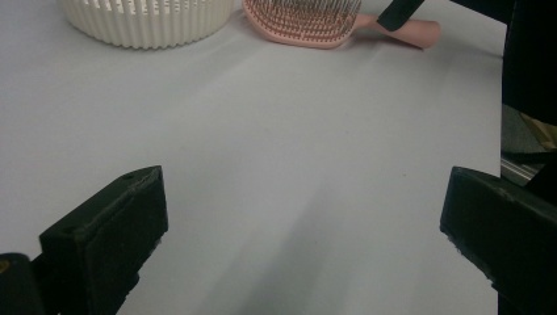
[request] Tell me the distance between the camera and the surface at (21,36).
[reply] Somewhere near 0.22 metres.
[request] Say the depth of the basket seen at (143,22).
[reply] That's 0.21 metres.
[request] In this picture, how far from the camera is the brush seen at (302,20)?
[reply] Somewhere near 0.30 metres.
[request] Which sits further from the lens, the surface at (480,244) or the surface at (163,110)?
[reply] Probably the surface at (163,110).
[request] what is the distance from camera to the surface at (290,24) minus the distance to the surface at (116,168)
[reply] 0.12 metres, approximately.
[request] Tell me how far into the scene the surface at (432,93) sits, measured from the camera.
[reply] I'd say 0.28 metres.
[request] please estimate depth for the surface at (417,261)
[reply] 0.17 metres or so.
[request] how far is it the brush seen at (302,20) to the basket seen at (143,22)
[reply] 0.16 metres
